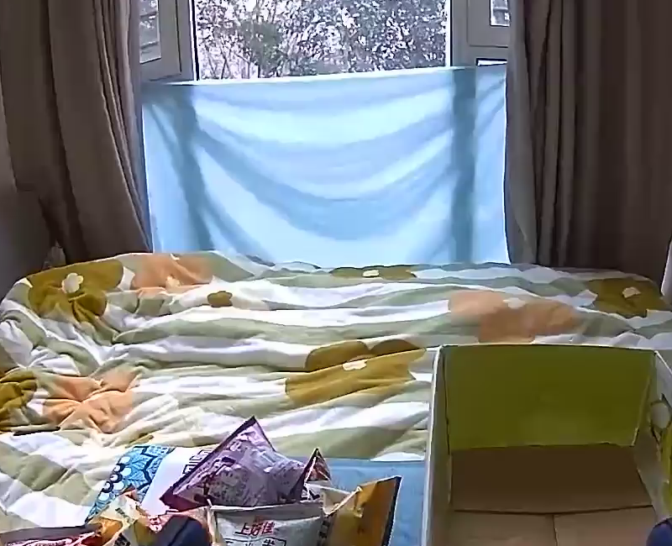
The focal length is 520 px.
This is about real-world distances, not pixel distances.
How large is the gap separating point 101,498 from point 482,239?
1.415m

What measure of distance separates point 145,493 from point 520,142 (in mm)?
1281

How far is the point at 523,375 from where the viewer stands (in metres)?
0.500

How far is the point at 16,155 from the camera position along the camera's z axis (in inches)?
60.37

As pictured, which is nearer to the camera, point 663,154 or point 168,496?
point 168,496

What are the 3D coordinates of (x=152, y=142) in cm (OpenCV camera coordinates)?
(-63.7, -46.7, 167.2)

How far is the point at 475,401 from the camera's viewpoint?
0.508 metres

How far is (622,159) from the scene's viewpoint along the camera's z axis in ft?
4.518

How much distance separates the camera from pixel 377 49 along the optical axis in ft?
5.122

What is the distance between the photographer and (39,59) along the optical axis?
4.601 feet

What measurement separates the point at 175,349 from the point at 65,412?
296mm

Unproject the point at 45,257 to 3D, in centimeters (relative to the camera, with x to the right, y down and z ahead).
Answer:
(-100.7, -10.0, 159.0)

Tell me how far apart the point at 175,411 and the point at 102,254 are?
0.889 meters

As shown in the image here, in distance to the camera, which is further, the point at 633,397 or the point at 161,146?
the point at 161,146

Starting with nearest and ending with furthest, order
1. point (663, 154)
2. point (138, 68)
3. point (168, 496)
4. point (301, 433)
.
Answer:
point (168, 496) < point (301, 433) < point (663, 154) < point (138, 68)

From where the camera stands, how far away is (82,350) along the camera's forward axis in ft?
3.770

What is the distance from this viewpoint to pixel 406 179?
1625 millimetres

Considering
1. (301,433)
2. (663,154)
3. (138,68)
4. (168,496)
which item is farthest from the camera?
(138,68)

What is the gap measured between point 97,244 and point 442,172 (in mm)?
1151

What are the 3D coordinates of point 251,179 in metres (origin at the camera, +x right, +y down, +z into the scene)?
(-0.282, -0.313, 1.680)

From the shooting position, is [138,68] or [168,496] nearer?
[168,496]

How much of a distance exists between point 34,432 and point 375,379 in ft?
2.384

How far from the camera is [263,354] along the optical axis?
1.087 metres
